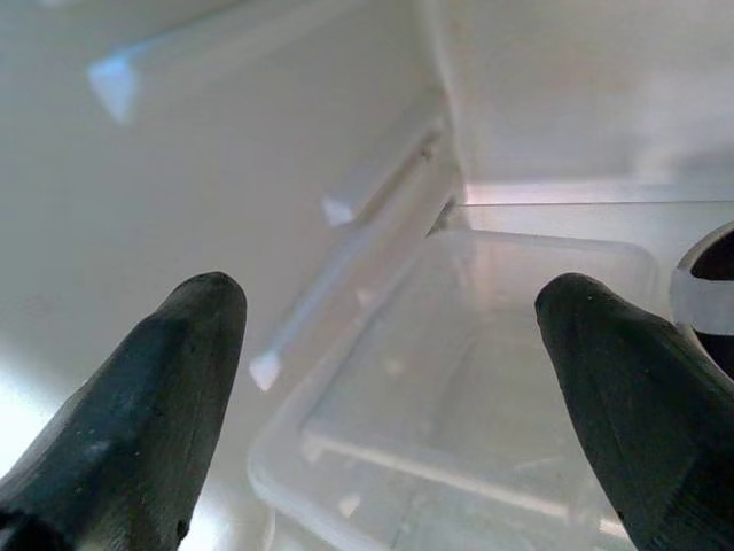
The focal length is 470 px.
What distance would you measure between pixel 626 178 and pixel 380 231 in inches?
6.98

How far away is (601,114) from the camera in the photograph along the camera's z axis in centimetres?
30.8

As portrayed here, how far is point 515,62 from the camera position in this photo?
31.1 centimetres

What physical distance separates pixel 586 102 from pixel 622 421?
29.1cm

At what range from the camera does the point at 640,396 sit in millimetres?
68

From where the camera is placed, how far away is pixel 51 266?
5.51 inches

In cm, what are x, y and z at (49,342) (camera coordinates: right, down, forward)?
(-9.6, 2.3, 14.1)

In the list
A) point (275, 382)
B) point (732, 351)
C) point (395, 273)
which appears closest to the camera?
point (732, 351)

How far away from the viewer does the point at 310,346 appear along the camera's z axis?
0.25 m

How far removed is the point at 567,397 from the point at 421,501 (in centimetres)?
28.9

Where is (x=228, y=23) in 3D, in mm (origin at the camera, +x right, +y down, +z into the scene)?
(-55, -98, 185)

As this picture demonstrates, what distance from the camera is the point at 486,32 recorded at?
1.013 ft

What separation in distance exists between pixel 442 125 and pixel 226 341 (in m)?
0.30

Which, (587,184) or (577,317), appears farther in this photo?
(587,184)

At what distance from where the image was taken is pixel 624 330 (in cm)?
7.3

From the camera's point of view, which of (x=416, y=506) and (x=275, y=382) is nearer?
(x=275, y=382)

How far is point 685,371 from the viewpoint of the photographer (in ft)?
0.21

